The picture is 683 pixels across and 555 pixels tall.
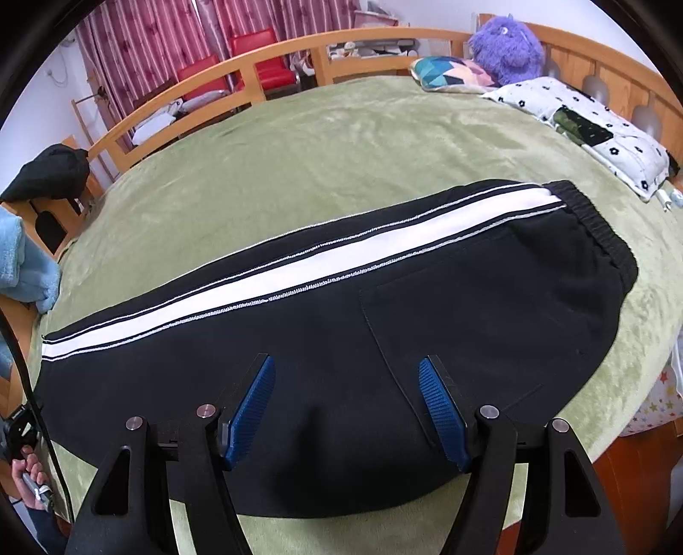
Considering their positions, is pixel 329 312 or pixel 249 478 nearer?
pixel 249 478

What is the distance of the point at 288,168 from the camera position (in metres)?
0.443

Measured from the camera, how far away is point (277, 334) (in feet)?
0.726

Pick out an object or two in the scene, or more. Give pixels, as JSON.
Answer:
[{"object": "wooden-railed bed", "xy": [239, 72]}, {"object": "purple plush toy", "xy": [508, 43]}]

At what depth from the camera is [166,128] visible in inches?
29.98

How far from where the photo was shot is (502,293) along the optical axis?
0.195 meters

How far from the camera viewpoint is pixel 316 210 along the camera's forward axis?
343 mm

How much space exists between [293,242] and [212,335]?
0.129 meters

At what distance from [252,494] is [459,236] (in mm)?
284

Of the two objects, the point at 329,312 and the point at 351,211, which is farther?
the point at 351,211

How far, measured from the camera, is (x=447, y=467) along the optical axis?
13.5 cm

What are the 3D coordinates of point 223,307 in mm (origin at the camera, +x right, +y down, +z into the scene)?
(-120, 29, 249)

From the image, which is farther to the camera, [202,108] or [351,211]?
[202,108]

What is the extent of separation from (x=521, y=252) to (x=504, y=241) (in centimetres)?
2.0

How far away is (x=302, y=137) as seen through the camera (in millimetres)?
533

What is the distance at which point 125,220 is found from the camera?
0.523 m

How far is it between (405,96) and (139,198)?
0.861m

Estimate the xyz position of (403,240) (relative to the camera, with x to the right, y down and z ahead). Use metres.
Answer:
(0.059, -0.036, 0.249)
